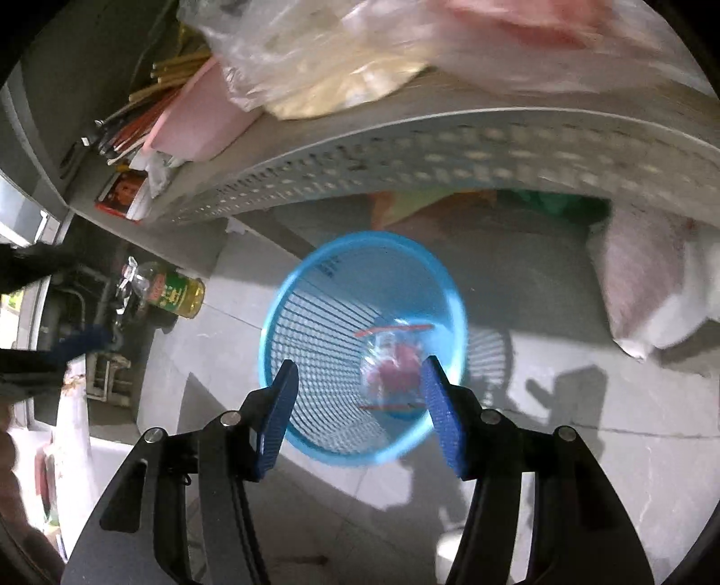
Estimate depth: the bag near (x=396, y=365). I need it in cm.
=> 41.4 cm
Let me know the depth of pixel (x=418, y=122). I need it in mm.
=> 110 mm
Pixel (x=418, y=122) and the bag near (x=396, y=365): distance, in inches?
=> 14.1 in
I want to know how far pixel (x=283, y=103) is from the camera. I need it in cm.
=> 16.2 cm
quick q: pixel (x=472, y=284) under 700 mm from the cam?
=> yep
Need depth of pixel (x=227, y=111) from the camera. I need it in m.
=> 0.222 m
